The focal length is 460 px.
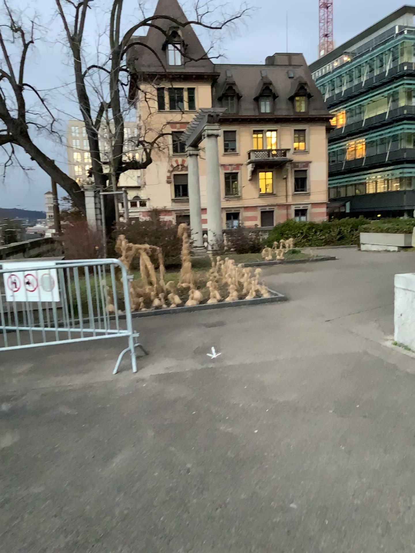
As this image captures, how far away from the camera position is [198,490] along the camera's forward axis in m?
2.50

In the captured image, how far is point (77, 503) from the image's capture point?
97.2 inches

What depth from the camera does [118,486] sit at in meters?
2.60

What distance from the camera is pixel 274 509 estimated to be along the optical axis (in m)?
2.28

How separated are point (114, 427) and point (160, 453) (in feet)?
1.85

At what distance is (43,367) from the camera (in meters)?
4.86

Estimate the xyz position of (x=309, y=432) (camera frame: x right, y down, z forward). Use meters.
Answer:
(0.68, 1.07, 3.03)

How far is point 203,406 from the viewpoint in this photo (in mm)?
3602

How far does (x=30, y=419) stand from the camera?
11.9 ft

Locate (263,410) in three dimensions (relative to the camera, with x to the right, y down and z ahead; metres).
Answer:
(0.43, 1.04, 3.42)

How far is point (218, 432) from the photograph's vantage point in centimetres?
315

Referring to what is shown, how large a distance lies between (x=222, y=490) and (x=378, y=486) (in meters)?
0.82

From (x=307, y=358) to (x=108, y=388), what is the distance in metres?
1.92

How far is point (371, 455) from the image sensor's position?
106 inches

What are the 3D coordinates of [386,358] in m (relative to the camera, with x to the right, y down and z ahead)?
(1.71, 0.84, 4.35)
